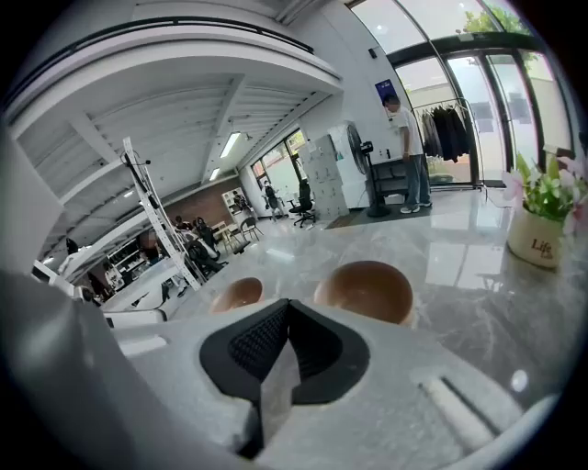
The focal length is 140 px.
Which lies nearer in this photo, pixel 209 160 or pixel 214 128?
pixel 214 128

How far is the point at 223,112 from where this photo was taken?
69.07 inches

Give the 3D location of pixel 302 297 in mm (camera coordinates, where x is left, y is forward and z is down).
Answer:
(-23, 244, 123)

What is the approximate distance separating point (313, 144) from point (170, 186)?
191.44 inches

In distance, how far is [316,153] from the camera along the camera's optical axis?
2743mm

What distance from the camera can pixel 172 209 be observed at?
14.689 ft

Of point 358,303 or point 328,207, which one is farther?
point 328,207

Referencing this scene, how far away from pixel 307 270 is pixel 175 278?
4303mm

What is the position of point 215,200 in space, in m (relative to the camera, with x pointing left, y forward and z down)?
(3.014, 5.154, -1.273)

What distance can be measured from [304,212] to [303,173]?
4.502 feet

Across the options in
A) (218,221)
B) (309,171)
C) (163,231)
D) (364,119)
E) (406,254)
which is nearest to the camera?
(406,254)

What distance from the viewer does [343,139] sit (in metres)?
2.287

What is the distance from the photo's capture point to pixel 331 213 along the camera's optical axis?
325.7 cm

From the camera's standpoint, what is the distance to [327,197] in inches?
122.47

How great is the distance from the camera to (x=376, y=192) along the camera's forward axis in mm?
1993

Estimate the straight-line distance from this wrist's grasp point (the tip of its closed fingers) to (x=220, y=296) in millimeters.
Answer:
227

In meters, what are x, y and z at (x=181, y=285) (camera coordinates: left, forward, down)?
(2.851, 2.977, 1.391)

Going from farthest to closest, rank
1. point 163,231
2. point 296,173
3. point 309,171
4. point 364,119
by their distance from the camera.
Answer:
point 296,173 → point 309,171 → point 364,119 → point 163,231

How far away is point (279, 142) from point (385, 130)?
3255mm

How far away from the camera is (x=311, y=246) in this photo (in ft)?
1.338

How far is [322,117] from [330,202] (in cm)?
197.5

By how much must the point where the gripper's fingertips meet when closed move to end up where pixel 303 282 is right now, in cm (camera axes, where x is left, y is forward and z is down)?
(-3.5, 17.6, 5.3)

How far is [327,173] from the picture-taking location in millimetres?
2811

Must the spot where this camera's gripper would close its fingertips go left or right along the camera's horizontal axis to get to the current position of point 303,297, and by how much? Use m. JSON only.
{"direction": "right", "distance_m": 0.032}

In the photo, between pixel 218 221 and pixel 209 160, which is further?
pixel 218 221

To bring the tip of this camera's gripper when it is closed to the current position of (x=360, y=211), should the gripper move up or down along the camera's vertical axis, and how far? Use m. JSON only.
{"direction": "up", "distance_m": 0.474}

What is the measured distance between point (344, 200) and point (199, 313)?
9.901 ft
